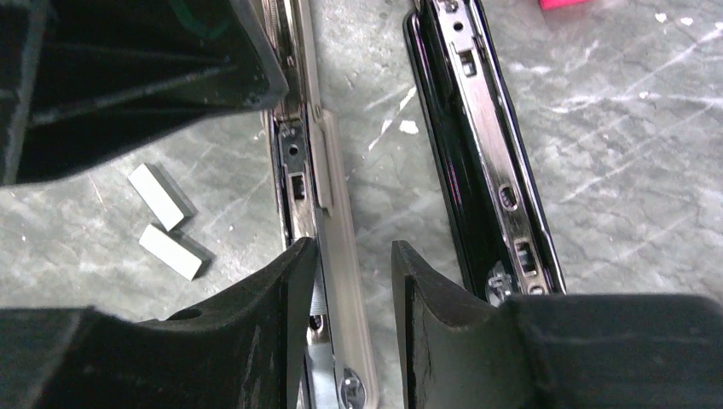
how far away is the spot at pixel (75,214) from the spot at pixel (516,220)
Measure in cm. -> around 22.3 cm
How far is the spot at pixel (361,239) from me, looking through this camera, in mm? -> around 178 mm
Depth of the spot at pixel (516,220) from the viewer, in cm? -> around 14.2 cm
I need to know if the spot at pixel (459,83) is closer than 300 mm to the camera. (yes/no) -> yes
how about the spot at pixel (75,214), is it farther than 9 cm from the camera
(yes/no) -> yes
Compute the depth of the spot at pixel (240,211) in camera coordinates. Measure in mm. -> around 186 mm
